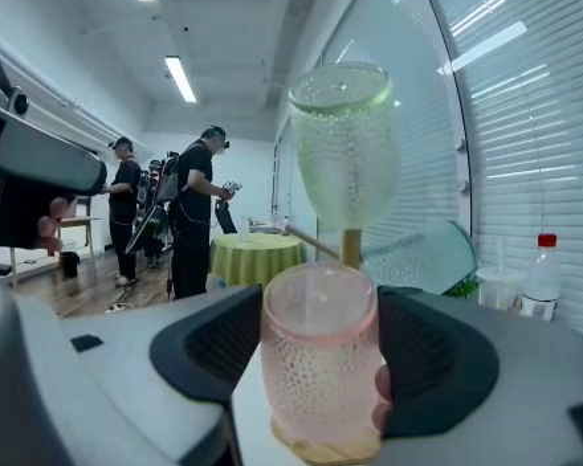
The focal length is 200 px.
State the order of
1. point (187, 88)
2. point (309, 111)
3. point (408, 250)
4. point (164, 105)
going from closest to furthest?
point (309, 111), point (408, 250), point (187, 88), point (164, 105)

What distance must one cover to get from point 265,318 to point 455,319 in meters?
0.079

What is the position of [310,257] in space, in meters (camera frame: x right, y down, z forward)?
(0.152, 0.199, 1.632)

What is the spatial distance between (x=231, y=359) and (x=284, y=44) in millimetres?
3398

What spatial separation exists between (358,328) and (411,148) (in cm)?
66.1

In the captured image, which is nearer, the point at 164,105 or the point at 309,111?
the point at 309,111

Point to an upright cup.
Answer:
(318,364)

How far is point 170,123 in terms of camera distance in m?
3.704

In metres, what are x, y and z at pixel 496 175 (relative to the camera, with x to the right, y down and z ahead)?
(0.455, -0.104, 0.300)

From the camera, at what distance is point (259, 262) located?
5.024 feet

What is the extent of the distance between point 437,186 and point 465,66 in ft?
1.140

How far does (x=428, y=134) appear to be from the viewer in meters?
0.463

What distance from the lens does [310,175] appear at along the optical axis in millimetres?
117

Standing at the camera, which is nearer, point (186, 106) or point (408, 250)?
point (408, 250)

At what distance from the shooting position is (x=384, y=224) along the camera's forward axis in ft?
2.371

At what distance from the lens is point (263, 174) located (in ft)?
13.757

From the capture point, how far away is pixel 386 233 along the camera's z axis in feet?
2.360

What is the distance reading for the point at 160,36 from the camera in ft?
5.714
